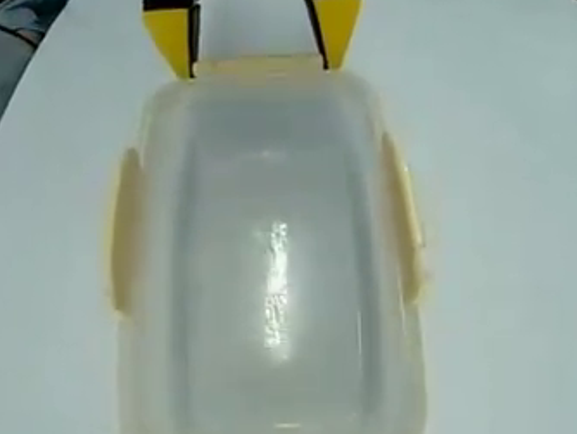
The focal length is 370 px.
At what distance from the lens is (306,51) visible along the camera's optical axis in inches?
11.01

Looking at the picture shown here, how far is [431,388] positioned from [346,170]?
0.436ft

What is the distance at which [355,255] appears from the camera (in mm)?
186

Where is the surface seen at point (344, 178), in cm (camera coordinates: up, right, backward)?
(2.3, 3.2, -20.9)

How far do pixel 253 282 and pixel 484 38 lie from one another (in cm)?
35.0

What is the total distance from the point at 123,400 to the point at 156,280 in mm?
71

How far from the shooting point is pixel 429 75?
0.907 feet

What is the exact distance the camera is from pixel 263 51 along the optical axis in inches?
11.00

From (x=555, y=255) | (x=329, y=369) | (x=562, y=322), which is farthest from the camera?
(x=555, y=255)

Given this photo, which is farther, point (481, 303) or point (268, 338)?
point (481, 303)

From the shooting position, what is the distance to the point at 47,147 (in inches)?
9.70

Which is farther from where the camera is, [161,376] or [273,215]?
[273,215]

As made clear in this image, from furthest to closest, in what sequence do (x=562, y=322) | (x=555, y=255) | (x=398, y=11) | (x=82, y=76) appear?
(x=398, y=11) > (x=82, y=76) > (x=555, y=255) > (x=562, y=322)

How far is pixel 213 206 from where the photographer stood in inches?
7.91

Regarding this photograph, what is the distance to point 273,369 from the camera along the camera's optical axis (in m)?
0.159

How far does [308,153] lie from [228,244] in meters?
0.074

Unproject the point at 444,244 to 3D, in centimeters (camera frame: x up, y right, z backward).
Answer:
(-1.3, 9.6, -21.1)

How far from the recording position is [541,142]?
0.839 ft

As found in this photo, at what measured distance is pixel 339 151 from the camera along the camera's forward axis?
0.714ft

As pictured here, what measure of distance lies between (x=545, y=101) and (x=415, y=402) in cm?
30.8

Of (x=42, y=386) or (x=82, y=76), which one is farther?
(x=82, y=76)

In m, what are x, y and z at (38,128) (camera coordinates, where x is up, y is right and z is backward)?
(0.091, -0.209, -0.257)

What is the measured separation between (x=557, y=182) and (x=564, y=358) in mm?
139
